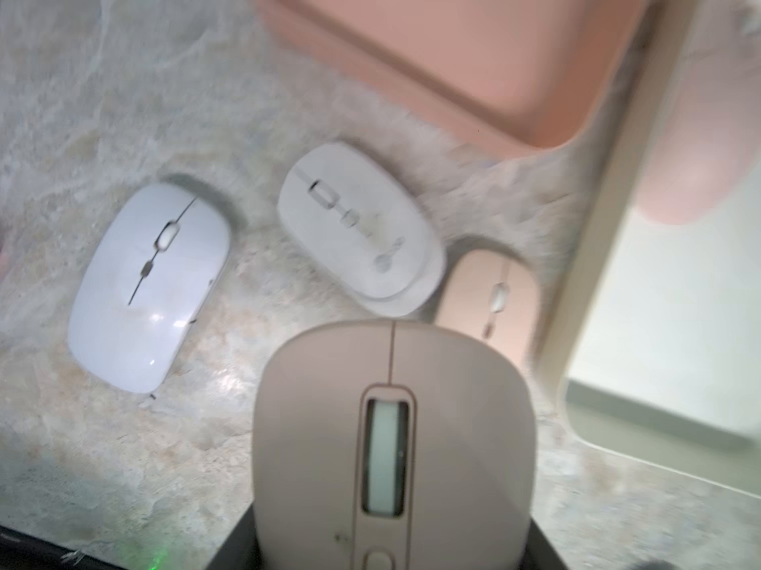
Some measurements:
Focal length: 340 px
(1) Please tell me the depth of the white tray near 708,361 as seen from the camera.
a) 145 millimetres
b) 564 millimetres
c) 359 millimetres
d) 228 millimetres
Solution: d
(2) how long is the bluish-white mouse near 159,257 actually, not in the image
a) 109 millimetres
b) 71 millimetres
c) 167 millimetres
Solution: a
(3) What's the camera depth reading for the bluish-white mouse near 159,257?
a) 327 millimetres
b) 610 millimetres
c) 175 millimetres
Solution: c
